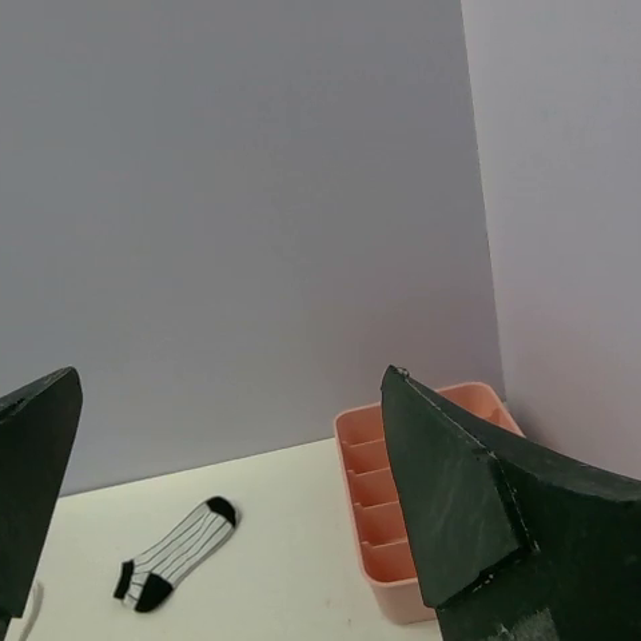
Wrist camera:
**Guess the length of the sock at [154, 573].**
19.8 centimeters

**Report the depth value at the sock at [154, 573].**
73.8 centimeters

